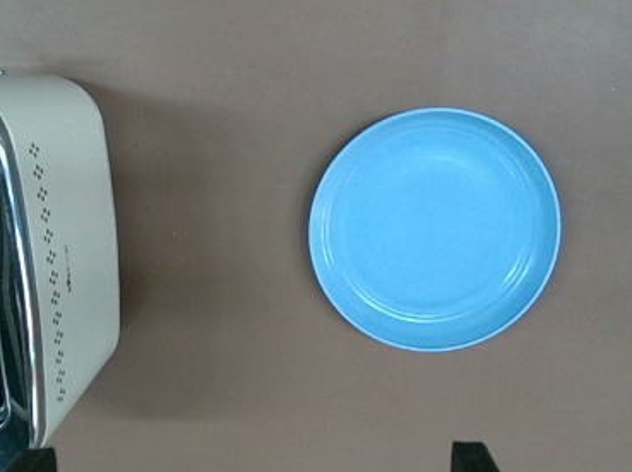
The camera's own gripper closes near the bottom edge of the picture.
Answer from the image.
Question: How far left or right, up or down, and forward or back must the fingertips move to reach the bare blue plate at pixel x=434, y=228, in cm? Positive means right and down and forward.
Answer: 11.7, -1.4, 37.9

